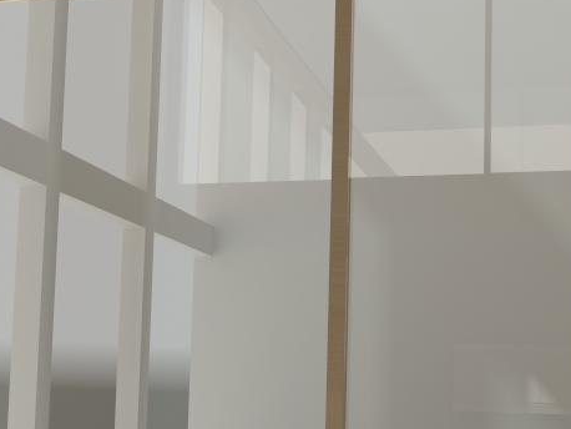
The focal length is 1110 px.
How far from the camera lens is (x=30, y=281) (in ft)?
11.4

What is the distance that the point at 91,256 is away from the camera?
345 cm

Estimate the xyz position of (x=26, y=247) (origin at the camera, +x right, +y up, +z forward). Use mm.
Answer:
(-830, -105, 3511)

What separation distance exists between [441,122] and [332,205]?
1.28ft

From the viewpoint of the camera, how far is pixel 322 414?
3.18 m

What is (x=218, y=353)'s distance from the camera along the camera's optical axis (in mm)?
3290

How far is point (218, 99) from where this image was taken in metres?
3.43

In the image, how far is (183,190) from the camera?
3407mm

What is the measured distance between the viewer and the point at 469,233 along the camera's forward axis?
3.14 meters

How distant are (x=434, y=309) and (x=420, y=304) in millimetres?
41

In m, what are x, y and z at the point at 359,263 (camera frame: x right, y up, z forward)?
(0.21, -0.14, 3.20)

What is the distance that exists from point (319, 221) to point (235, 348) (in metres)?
0.45

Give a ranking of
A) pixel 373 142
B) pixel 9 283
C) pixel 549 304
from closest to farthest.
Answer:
pixel 549 304 → pixel 373 142 → pixel 9 283

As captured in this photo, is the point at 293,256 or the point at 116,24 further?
the point at 116,24

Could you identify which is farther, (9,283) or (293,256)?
(9,283)

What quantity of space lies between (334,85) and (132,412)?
3.79 feet

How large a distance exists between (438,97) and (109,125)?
3.40 feet

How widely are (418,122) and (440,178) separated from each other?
18 cm

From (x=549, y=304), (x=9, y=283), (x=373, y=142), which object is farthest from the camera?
(x=9, y=283)

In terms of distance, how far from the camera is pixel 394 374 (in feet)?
10.3

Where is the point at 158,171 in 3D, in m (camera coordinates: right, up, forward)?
(-0.39, 0.13, 3.44)

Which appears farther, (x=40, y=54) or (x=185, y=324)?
(x=40, y=54)

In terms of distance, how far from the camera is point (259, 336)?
327cm
